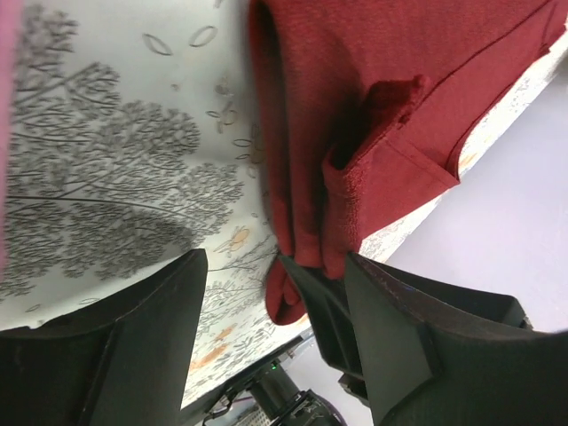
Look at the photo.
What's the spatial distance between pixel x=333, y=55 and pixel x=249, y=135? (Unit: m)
0.039m
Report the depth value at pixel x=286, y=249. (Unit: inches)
7.5in
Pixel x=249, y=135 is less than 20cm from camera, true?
Yes
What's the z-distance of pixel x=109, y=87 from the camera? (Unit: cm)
7.9cm
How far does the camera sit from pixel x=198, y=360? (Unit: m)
0.283m
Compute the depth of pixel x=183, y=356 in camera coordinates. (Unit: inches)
4.6in
